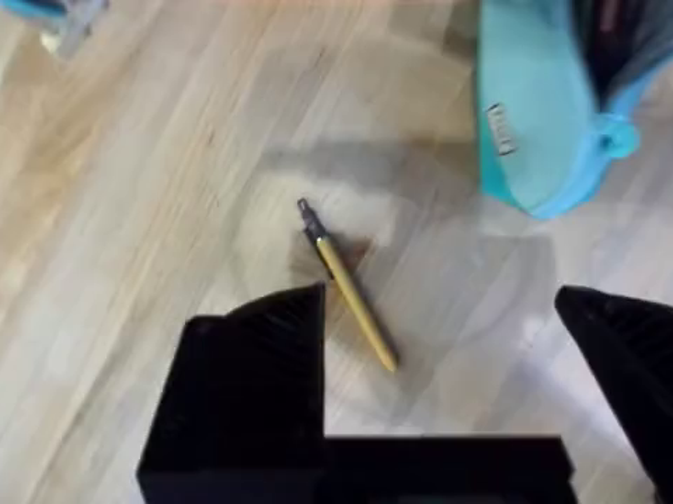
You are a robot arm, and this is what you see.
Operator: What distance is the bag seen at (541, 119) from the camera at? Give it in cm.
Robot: 30.2 centimeters
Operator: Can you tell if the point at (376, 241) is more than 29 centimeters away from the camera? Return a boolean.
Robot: true
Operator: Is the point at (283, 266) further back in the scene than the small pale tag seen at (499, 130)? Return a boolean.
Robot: true
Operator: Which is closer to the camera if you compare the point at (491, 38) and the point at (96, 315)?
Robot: the point at (491, 38)
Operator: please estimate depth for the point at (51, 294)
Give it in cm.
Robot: 41.1 centimeters
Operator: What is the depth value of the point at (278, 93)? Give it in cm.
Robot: 38.5 centimeters
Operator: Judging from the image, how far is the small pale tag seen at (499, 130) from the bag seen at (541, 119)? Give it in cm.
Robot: 3.6 centimeters
